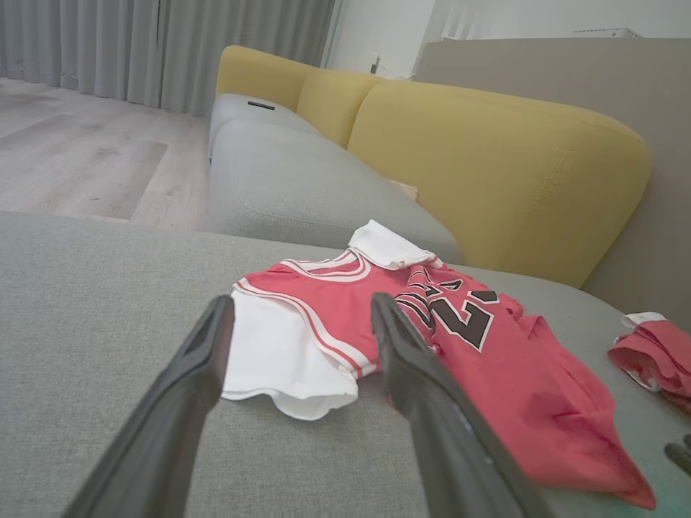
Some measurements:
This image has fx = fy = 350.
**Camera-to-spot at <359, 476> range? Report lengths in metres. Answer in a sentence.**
From where the picture was taken, the spot at <359, 476> is about 0.2 m away.

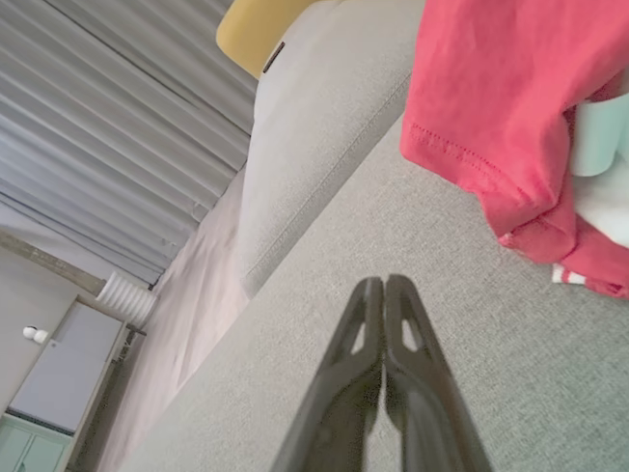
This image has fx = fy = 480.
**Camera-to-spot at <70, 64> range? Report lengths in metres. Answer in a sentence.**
From where the picture was taken, the spot at <70, 64> is about 3.6 m away.

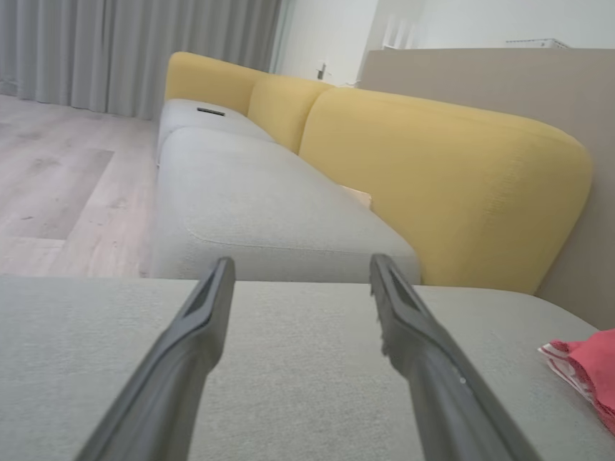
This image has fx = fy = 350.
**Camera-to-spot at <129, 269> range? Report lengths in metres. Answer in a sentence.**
From where the picture was taken, the spot at <129, 269> is about 1.0 m away.

